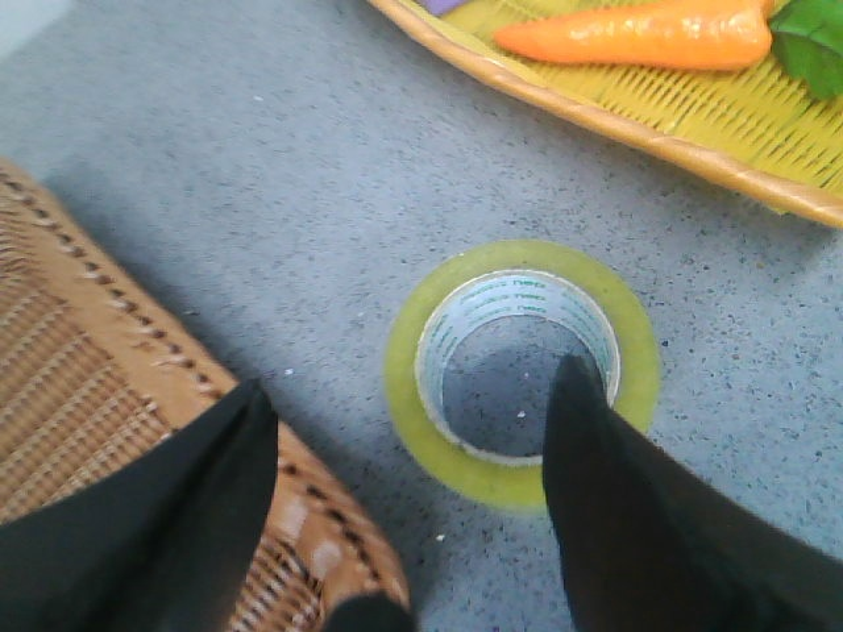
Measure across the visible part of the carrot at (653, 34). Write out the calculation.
Real size ≈ 13.9 cm
Endpoints: (494, 34), (769, 34)
Size in the image = 769 − 494 = 275 px
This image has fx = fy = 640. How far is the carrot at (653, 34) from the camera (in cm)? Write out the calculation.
Distance from the camera = focal length × real size ÷ size in the image = 640 × 13.9 ÷ 275 = 32.3 cm
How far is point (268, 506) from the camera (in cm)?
11.3
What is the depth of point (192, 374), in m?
0.27
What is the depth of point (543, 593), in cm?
26.8
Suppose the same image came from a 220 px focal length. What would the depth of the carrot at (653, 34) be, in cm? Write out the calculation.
Distance from the camera = focal length × real size ÷ size in the image = 220 × 13.9 ÷ 275 = 11.1 cm
